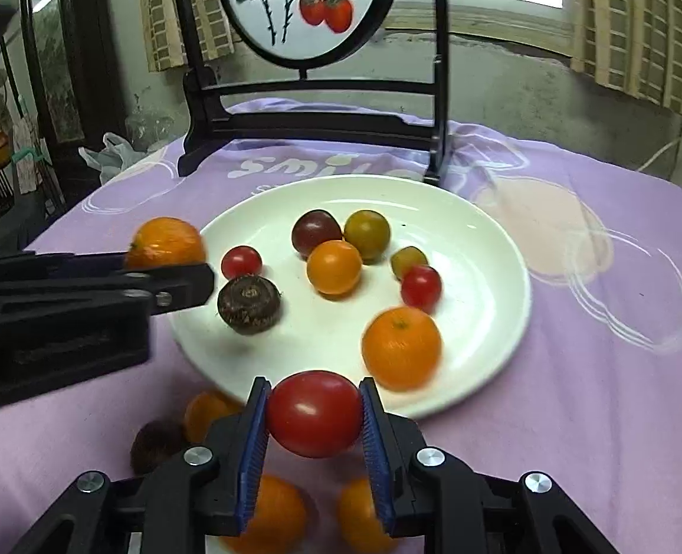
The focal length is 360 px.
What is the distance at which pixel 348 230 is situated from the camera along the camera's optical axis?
0.913ft

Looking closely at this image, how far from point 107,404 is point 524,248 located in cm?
36.0

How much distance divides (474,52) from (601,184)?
0.650 metres

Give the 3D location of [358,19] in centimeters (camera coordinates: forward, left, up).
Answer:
(30.4, -2.3, 26.4)

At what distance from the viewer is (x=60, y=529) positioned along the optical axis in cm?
4.0

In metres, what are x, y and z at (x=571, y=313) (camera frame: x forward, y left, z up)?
(0.237, -0.177, -0.025)

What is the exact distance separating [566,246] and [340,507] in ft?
0.940

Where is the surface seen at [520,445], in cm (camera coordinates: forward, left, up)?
(17.4, -10.5, -9.4)

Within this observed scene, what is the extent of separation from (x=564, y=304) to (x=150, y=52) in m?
1.286

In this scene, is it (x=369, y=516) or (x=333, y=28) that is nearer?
(x=369, y=516)

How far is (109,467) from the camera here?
0.169 metres

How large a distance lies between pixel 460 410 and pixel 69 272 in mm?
218

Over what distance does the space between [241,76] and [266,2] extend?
838 mm

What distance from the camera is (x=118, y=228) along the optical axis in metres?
0.368

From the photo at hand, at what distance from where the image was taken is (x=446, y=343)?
0.734 ft

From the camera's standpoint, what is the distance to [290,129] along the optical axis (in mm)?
459

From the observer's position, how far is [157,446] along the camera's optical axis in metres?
0.162

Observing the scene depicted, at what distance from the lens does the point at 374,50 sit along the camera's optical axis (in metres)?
0.893

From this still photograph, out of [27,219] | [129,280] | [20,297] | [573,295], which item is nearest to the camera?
[20,297]

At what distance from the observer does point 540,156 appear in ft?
1.369

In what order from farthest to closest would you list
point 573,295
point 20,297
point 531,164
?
point 531,164 → point 573,295 → point 20,297

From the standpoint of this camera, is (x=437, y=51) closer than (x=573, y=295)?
No

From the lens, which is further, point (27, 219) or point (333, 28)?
point (27, 219)
